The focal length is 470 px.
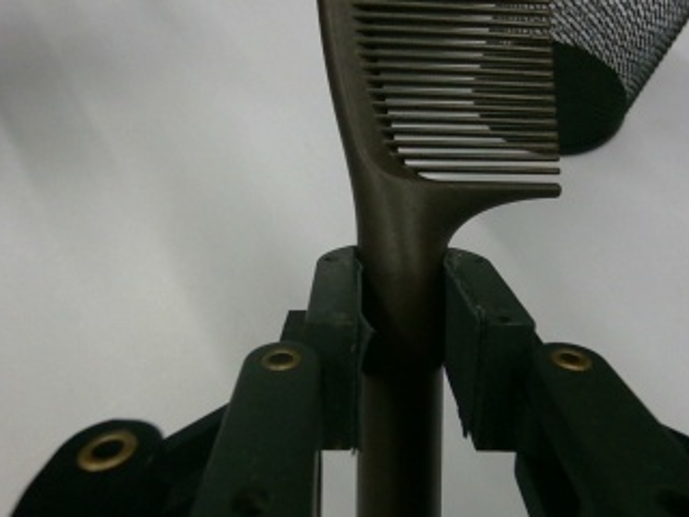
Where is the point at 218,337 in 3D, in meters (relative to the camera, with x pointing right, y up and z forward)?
(-0.054, -0.034, 0.205)

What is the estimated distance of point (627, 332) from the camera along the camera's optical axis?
19.6cm

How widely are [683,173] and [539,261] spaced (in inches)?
3.77

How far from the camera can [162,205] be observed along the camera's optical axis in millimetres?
237

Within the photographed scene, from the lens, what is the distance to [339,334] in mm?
71

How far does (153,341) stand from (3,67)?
0.21 m

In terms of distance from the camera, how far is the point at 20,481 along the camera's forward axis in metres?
0.18

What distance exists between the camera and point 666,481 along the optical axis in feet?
0.15

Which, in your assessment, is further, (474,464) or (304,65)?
(304,65)

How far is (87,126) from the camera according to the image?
0.26 metres

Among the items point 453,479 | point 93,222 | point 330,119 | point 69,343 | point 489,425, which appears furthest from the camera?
point 330,119

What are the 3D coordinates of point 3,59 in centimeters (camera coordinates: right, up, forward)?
(-20.9, 12.2, 29.2)

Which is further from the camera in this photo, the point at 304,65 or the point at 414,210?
the point at 304,65

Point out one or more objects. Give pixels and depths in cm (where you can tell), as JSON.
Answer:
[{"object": "teeth", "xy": [466, 87], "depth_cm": 8.3}, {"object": "cup", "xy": [603, 54]}]

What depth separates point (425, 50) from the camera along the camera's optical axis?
0.272ft

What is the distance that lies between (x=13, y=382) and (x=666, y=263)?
0.958ft

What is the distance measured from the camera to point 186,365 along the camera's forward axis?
0.657ft

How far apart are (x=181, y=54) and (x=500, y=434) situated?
0.29 meters
